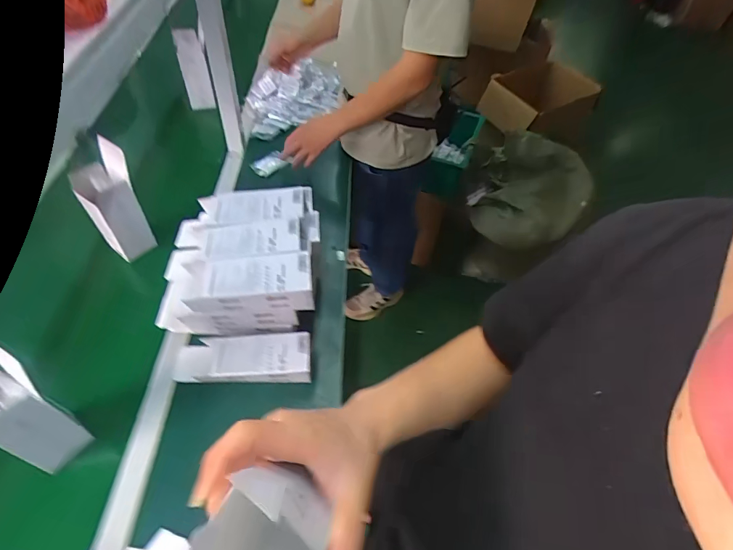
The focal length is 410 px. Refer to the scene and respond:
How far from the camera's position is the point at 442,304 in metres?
1.723

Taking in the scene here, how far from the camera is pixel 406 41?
788 mm

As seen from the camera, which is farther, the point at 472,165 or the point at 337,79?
the point at 472,165

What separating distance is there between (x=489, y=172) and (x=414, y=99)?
518mm

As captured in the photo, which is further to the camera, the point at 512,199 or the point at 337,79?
the point at 512,199

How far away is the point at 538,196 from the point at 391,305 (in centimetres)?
69.2

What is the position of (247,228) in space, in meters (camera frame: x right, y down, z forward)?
(-0.193, -0.075, 0.674)

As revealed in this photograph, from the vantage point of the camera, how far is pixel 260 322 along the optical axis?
0.719m

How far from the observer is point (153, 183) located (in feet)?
4.992

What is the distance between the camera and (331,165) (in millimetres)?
1287

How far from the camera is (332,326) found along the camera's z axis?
2.749 ft

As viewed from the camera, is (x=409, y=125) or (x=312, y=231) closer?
(x=312, y=231)

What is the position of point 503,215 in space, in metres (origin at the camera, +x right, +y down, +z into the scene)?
(0.512, -0.224, 1.548)

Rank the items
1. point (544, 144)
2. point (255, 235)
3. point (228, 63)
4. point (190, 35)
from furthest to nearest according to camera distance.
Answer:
point (544, 144)
point (190, 35)
point (228, 63)
point (255, 235)

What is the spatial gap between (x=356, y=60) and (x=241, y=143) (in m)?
0.370

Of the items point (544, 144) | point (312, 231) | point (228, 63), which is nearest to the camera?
point (312, 231)

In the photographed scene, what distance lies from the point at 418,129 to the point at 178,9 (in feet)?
2.017

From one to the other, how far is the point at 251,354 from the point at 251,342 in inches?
0.83

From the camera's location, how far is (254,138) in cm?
111.1

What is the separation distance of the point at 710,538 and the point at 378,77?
3.963ft

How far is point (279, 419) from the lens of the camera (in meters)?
0.295

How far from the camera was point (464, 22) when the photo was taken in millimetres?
754

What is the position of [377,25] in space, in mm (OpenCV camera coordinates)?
(24, -527, 871)
